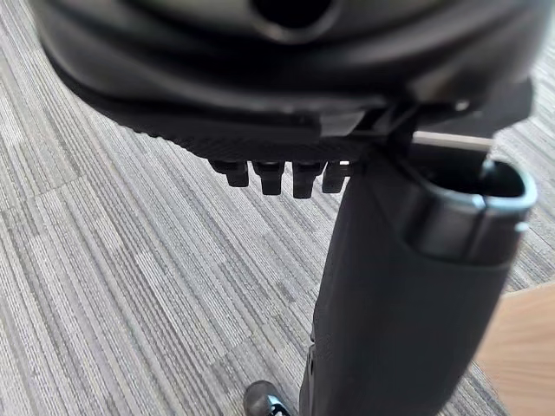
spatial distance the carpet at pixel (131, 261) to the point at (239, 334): 0.25m.
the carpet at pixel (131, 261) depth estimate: 0.49m.
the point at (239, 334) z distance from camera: 0.46m.
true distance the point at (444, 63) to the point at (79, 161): 0.73m.
